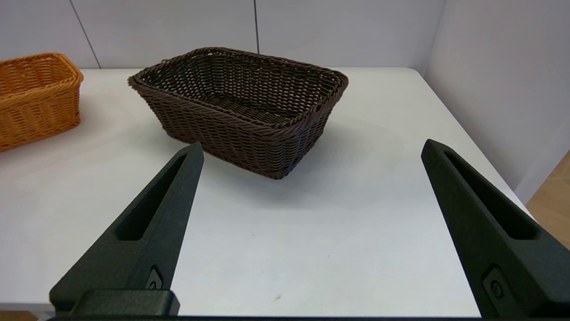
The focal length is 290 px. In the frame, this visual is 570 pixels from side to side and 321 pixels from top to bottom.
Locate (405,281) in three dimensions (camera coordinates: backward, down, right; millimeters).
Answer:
(-278, 116, 117)

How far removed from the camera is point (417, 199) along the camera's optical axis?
36.3 centimetres

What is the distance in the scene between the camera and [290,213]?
0.35 m

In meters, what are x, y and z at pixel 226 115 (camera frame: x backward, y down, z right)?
(-0.349, -0.056, -0.071)

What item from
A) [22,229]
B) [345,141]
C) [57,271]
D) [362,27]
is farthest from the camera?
[362,27]

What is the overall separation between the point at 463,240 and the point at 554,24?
426 mm

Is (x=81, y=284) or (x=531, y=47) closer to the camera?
(x=81, y=284)

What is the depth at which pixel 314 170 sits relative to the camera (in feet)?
1.35

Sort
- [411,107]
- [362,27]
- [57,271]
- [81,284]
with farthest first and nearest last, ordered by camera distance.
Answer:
[362,27] > [411,107] > [57,271] > [81,284]

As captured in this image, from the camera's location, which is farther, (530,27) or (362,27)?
(362,27)

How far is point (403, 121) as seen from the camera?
1.693 ft

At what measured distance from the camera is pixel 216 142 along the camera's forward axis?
41.2cm

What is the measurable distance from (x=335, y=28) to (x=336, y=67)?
9.5 centimetres

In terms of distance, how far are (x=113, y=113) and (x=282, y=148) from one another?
1.341 ft

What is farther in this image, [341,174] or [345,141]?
[345,141]

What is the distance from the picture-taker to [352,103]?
1.881 ft

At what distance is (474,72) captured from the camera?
50.8 cm

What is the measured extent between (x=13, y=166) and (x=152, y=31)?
0.42m

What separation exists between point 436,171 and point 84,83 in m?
0.82

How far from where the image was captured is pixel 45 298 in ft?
0.90

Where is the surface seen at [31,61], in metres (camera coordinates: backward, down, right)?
(-0.571, -0.201, -0.508)

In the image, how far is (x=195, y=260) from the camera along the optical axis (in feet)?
0.99

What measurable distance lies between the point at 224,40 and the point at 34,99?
39.7 centimetres
